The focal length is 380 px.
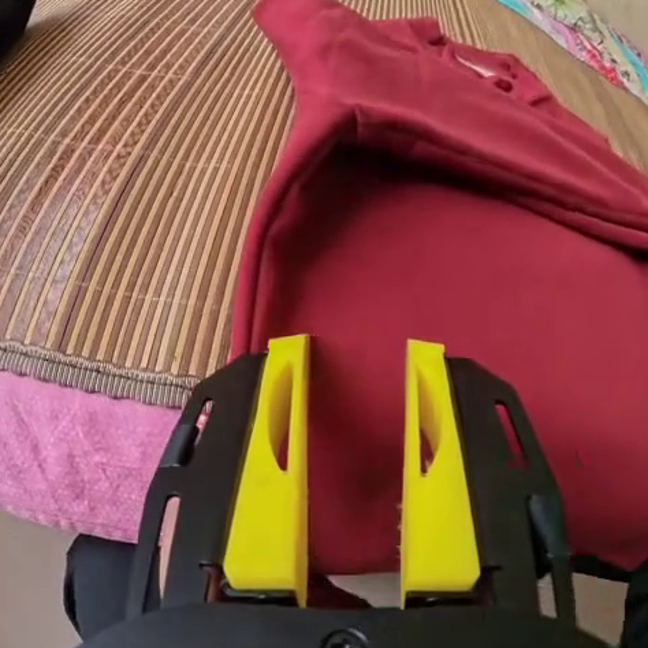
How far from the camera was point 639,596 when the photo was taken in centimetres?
33.3

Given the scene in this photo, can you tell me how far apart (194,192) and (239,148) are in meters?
0.050

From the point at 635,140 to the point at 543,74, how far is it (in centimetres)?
25.1

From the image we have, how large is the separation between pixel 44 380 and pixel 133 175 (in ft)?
0.450

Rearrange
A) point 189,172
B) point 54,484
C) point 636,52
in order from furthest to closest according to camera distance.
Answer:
1. point 636,52
2. point 189,172
3. point 54,484

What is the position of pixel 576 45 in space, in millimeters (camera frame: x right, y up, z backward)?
(635, 751, -726)

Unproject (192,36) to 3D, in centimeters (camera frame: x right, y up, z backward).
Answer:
(-13.2, 27.7, -30.6)

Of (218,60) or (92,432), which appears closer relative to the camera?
(92,432)

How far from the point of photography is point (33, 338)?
17.5cm

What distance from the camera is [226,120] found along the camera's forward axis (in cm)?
26.7

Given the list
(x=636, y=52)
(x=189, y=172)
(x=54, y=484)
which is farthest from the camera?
(x=636, y=52)

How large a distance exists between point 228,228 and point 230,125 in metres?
0.100

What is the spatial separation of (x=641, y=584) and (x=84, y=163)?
30.46 inches

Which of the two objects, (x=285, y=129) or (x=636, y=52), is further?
(x=636, y=52)

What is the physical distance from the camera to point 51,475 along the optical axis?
0.517ft

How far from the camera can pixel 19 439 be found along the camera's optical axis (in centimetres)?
15.6

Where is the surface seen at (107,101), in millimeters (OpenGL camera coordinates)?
(-172, 174, -251)

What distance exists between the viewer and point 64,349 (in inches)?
6.97

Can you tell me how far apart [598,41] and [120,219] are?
1.442 metres

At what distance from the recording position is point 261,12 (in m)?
0.333

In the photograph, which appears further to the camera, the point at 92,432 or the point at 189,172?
the point at 189,172

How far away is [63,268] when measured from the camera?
0.633 ft

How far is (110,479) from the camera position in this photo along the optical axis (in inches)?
6.51
